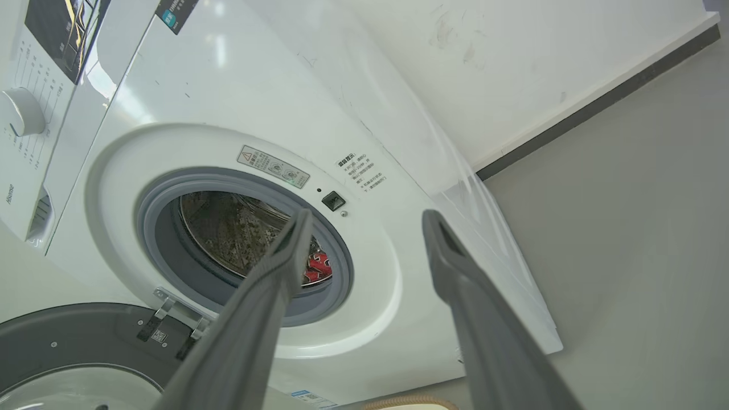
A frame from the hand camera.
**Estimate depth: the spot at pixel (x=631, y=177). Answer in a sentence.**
The scene depth at the spot at pixel (x=631, y=177) is 23.4 in.

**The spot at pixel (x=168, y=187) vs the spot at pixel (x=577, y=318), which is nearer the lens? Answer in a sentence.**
Of the spot at pixel (x=168, y=187) and the spot at pixel (x=577, y=318), the shallower in depth is the spot at pixel (x=168, y=187).

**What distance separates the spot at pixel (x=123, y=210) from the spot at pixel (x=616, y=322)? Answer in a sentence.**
In the real scene, the spot at pixel (x=123, y=210) and the spot at pixel (x=616, y=322) are separated by 31.4 in, point to point.

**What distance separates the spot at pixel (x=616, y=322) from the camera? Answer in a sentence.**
The z-distance from the camera to the spot at pixel (x=616, y=322) is 17.7 in.

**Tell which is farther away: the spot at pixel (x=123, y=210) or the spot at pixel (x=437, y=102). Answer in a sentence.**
For the spot at pixel (x=123, y=210) versus the spot at pixel (x=437, y=102), the deeper object is the spot at pixel (x=437, y=102).

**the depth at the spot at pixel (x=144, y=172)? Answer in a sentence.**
Measured from the camera, the spot at pixel (x=144, y=172) is 13.7 in away.

